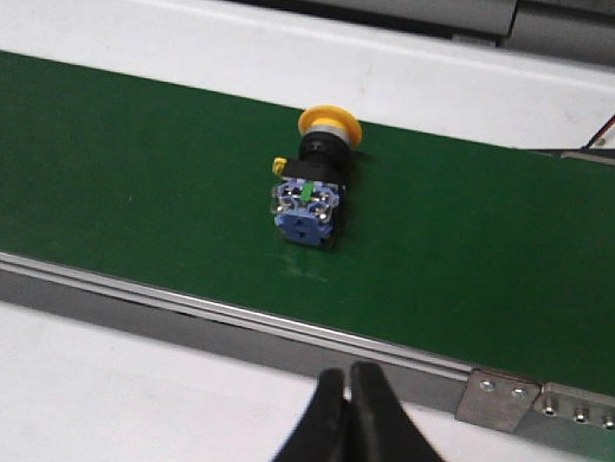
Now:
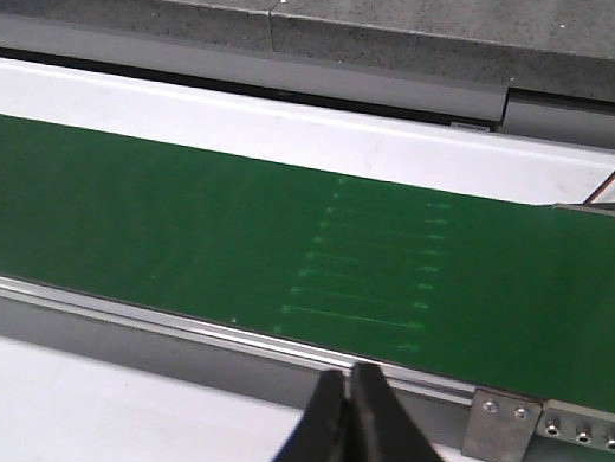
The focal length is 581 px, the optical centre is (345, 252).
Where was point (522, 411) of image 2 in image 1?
[519, 391]
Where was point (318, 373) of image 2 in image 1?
[310, 347]
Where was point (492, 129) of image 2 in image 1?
[498, 44]
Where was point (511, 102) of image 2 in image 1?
[520, 14]
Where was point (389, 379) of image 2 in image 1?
[385, 356]
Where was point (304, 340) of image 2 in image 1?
[296, 316]
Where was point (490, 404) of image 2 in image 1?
[487, 384]
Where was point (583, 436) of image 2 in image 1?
[581, 418]
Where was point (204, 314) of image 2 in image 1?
[187, 287]
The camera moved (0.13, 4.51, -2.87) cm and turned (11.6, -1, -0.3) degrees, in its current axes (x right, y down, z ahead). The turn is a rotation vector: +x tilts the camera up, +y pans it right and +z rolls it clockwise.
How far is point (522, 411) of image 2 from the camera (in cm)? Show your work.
Same point in image 1: (519, 391)
Lens distortion: small
Corrected for the turn = (519, 391) rotated by (-11.6, 1, 0.3) degrees = (542, 526)
Parallax in y = 526 - 411 = 115 px
Pixels from centre = 526 - 252 = 274 px
Depth = (focal length * move down - pixels from centre * move ahead) / parallax = (581 * 4.51 - 274 * (-2.87)) / 115 = (2620.31 - (-786.38)) / 115 = 3406.69 / 115 = 29.6 cm
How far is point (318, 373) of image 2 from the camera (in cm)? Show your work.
Same point in image 1: (310, 347)
Lens distortion: small
Corrected for the turn = (310, 347) rotated by (-11.6, 1, 0.3) degrees = (318, 473)
Parallax in y = 473 - 373 = 100 px
Pixels from centre = 473 - 252 = 221 px
Depth = (focal length * move down - pixels from centre * move ahead) / parallax = (581 * 4.51 - 221 * (-2.87)) / 100 = (2620.31 - (-634.27)) / 100 = 3254.58 / 100 = 32.5 cm
